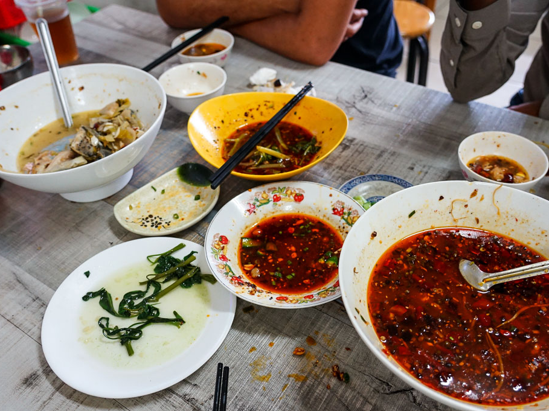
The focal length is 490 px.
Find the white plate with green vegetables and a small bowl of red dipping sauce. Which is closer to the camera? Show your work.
White plate with green vegetables: at (136, 318), depth ≈ 44.2 cm
Small bowl of red dipping sauce: at (281, 244), depth ≈ 48.7 cm
Comparison: 44.2 < 48.7
Closer to the camera: white plate with green vegetables
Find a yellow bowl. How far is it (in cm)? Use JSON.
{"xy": [263, 109], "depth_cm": 62.3}
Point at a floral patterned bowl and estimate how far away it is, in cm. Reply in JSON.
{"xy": [266, 209], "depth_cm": 51.4}
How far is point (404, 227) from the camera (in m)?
0.442
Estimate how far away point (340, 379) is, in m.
0.410
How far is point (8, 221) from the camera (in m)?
0.556
